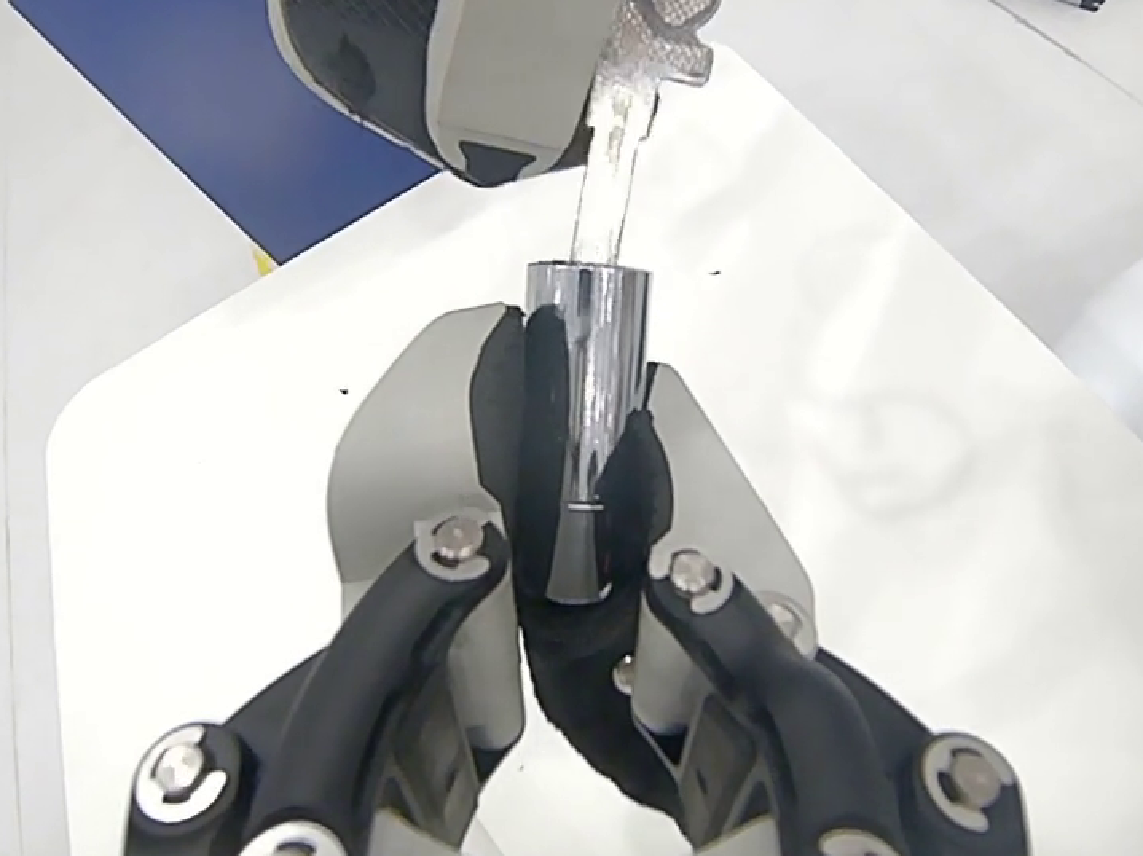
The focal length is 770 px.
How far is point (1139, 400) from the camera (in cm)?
63.8
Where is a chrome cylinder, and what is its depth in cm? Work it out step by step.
Location: (590, 311)
Opposite edges: (585, 603), (588, 263)
Size in pixels = sqrt((588 - 585)^2 + (603 - 263)^2) = 340 px
Physical size: about 4.9 cm
Distance from the camera = focal length * physical size / size in pixels = 770 * 4.9 / 340 = 11.1 cm
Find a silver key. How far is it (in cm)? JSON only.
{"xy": [654, 48], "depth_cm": 11.7}
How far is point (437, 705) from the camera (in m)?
0.079
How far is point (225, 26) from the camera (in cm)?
51.4
